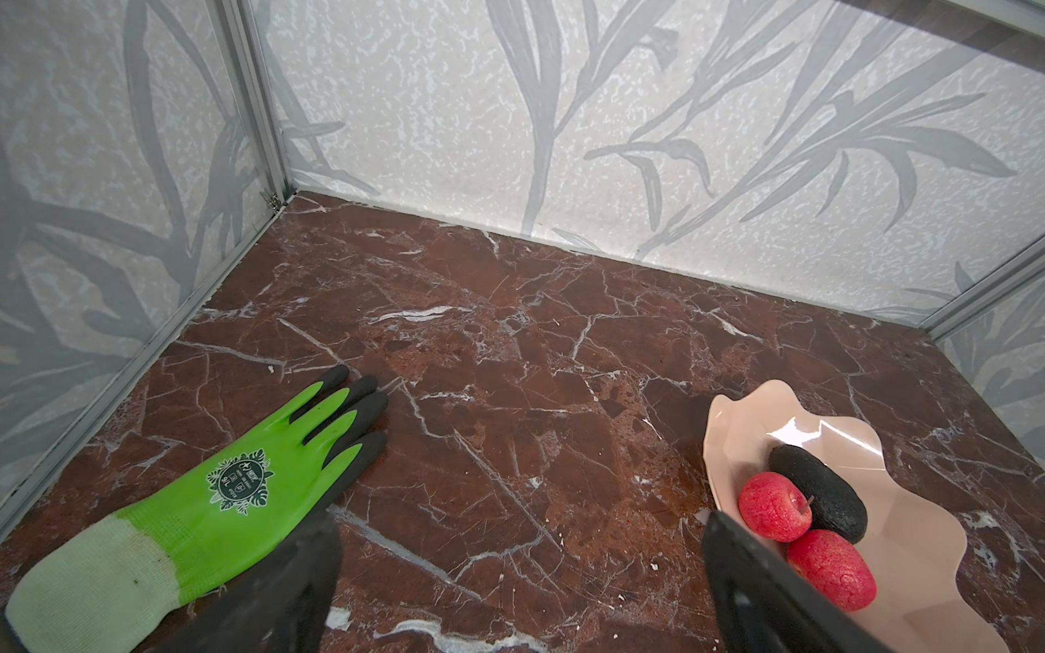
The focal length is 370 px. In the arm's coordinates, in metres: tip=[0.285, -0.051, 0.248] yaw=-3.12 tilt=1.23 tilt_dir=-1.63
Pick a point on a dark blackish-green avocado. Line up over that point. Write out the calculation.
Dark blackish-green avocado: at (840, 511)
Spot straight below the gripper: (442, 641)
Gap right in the picture: about 0.347 m
Gap up in the picture: about 0.084 m
Picture right, in the arm's axes = (cos(yaw), sin(yaw)) = (cos(-3.12), sin(-3.12)) = (-1.000, -0.022)
Picture up, in the arm's axes = (-sin(yaw), cos(yaw)) = (0.022, -1.000)
Move = gap right * picture right + gap up * picture up = 0.347 * (-1.000, -0.022) + 0.084 * (0.022, -1.000) = (-0.345, -0.092) m
New position = tip + move = (0.285, -0.051) + (-0.345, -0.092) = (-0.060, -0.143) m
Length of the move = sqrt((-0.345)^2 + (-0.092)^2) = 0.357 m
Lined up to begin with (within 0.02 m)? 0.357 >= 0.02, so no
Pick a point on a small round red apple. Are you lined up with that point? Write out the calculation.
Small round red apple: at (774, 506)
Spot straight below the gripper: (442, 641)
Gap right in the picture: about 0.285 m
Gap up in the picture: about 0.086 m
Picture right, in the arm's axes = (cos(yaw), sin(yaw)) = (cos(-3.12), sin(-3.12)) = (-1.000, -0.022)
Picture up, in the arm's axes = (-sin(yaw), cos(yaw)) = (0.022, -1.000)
Move = gap right * picture right + gap up * picture up = 0.285 * (-1.000, -0.022) + 0.086 * (0.022, -1.000) = (-0.283, -0.092) m
New position = tip + move = (0.285, -0.051) + (-0.283, -0.092) = (0.002, -0.143) m
Length of the move = sqrt((-0.283)^2 + (-0.092)^2) = 0.298 m
Lined up (within 0.02 m)? 0.298 >= 0.02, so no
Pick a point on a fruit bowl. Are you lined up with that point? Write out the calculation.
Fruit bowl: at (920, 617)
Spot straight below the gripper: (442, 641)
Gap right in the picture: about 0.401 m
Gap up in the picture: about 0.013 m
Picture right, in the arm's axes = (cos(yaw), sin(yaw)) = (cos(-3.12), sin(-3.12)) = (-1.000, -0.022)
Picture up, in the arm's axes = (-sin(yaw), cos(yaw)) = (0.022, -1.000)
Move = gap right * picture right + gap up * picture up = 0.401 * (-1.000, -0.022) + 0.013 * (0.022, -1.000) = (-0.401, -0.022) m
New position = tip + move = (0.285, -0.051) + (-0.401, -0.022) = (-0.116, -0.073) m
Length of the move = sqrt((-0.401)^2 + (-0.022)^2) = 0.402 m
Lined up (within 0.02 m)? 0.402 >= 0.02, so no
